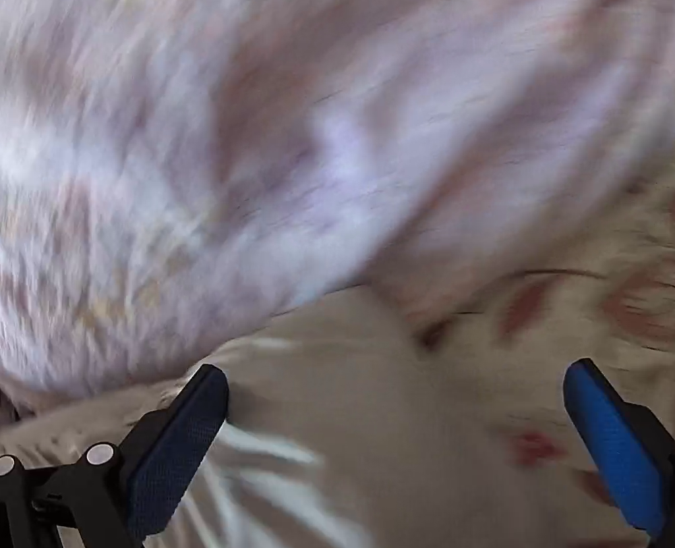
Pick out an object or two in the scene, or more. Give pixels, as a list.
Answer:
- garment (332, 467)
- lilac quilt (266, 85)

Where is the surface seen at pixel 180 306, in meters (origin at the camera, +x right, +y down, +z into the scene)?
(-0.065, 0.014, 0.160)

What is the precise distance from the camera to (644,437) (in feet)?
0.197

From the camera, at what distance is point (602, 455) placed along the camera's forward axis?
0.073 m

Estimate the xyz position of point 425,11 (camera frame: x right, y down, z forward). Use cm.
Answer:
(3.1, -10.2, 13.1)

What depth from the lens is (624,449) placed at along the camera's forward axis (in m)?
0.064

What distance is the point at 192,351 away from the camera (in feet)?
0.530

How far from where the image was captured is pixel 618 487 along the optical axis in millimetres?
63

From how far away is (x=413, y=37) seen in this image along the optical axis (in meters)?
0.133

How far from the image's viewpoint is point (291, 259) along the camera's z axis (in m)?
0.151

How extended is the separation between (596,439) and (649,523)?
32mm

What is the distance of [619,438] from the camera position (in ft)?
0.220
